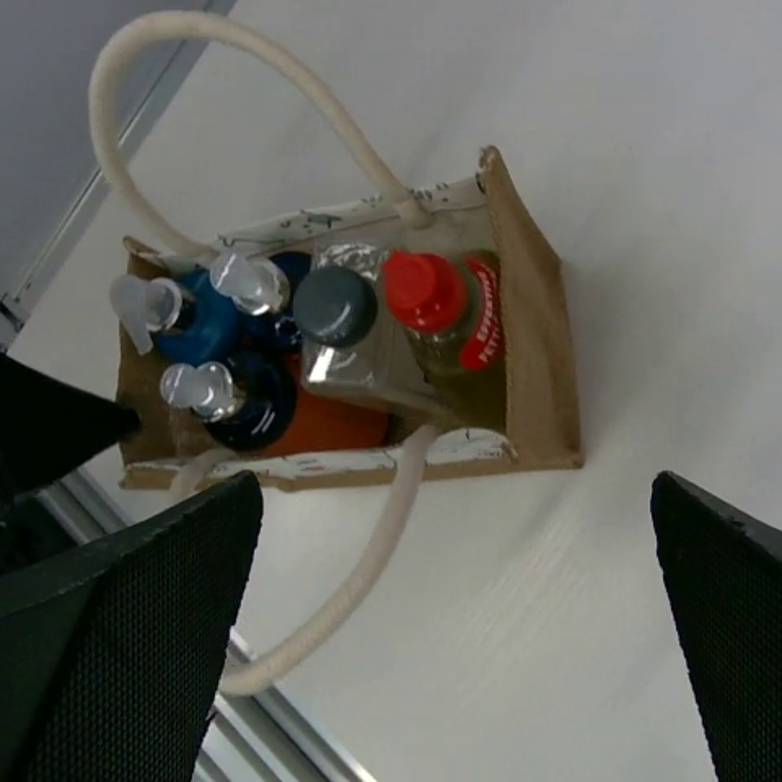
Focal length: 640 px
Question: how far is the bag at x=474, y=212 away from the gripper tips
1: 9 cm
2: 20 cm
Answer: 2

Question: Is the red cap at x=427, y=294 sitting left or right of the fingertips?
1: right
2: left
Answer: 2

Question: State the lateral offset of the dark cap at x=333, y=302 with respect to the gripper tips.
1: 5 cm left
2: 5 cm right
Answer: 1

Question: From the fingertips, how far forward (along the gripper axis) is the red cap at x=427, y=294?
1: 6 cm
2: 10 cm
Answer: 2

Question: What's the forward offset of the dark cap at x=333, y=302 from the fingertips along the tool axis?
1: 13 cm
2: 25 cm
Answer: 1

